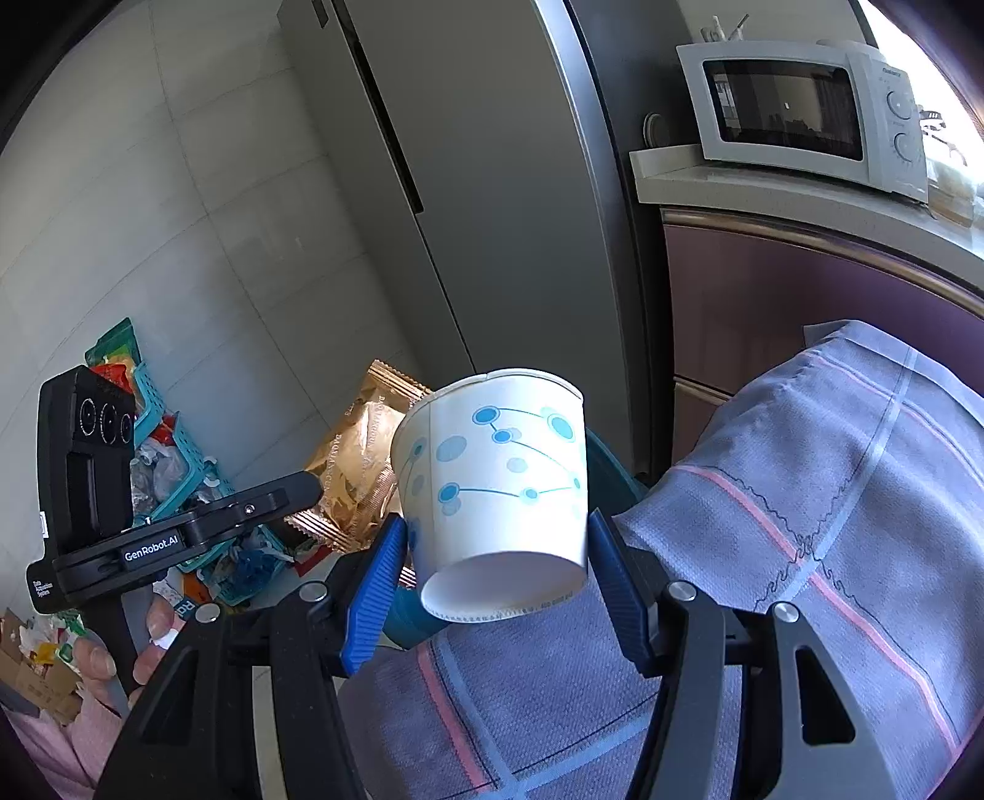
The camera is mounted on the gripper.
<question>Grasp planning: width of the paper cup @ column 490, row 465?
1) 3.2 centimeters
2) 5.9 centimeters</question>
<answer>2) 5.9 centimeters</answer>
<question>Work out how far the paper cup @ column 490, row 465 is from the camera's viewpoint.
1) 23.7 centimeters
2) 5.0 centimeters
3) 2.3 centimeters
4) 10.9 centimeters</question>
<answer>4) 10.9 centimeters</answer>
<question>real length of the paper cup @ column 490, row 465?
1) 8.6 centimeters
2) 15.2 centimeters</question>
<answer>1) 8.6 centimeters</answer>
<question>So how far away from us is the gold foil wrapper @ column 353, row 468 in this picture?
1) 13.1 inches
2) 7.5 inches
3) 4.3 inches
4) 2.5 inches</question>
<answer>2) 7.5 inches</answer>
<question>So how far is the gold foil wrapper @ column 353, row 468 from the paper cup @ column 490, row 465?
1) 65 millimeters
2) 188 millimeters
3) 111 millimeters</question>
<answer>3) 111 millimeters</answer>
